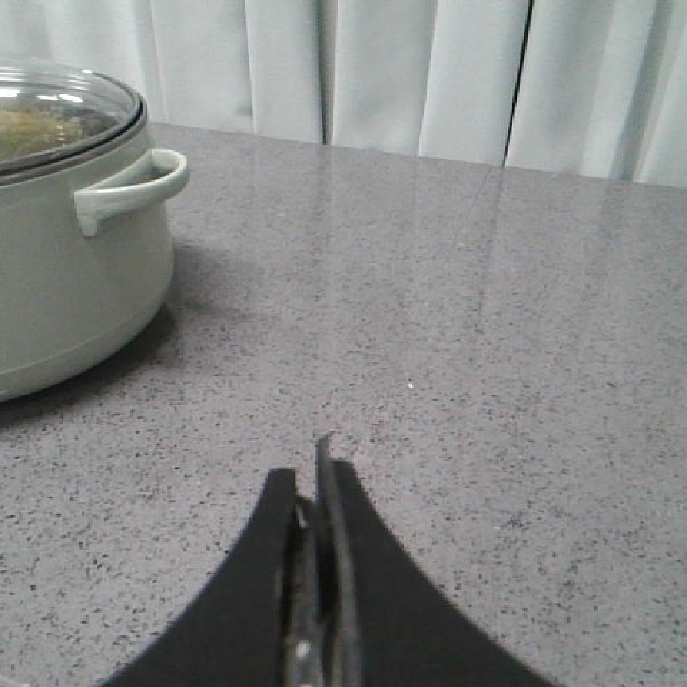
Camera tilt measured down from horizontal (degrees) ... 34
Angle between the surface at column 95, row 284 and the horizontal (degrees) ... 90
